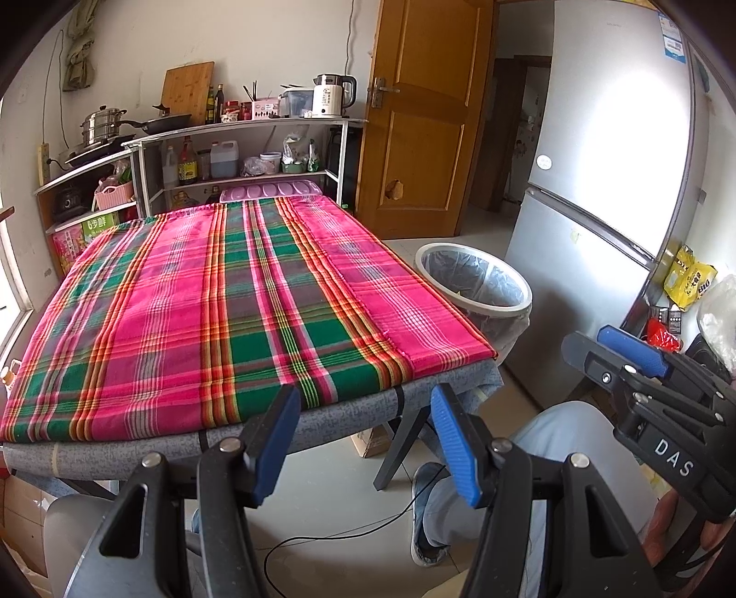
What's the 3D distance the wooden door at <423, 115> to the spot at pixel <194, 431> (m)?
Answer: approx 1.713 metres
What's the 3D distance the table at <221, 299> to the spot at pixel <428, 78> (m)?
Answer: approx 1.629 metres
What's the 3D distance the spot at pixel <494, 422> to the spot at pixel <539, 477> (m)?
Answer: approx 0.840 metres
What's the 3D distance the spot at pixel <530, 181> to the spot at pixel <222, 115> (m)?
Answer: approx 1.567 metres
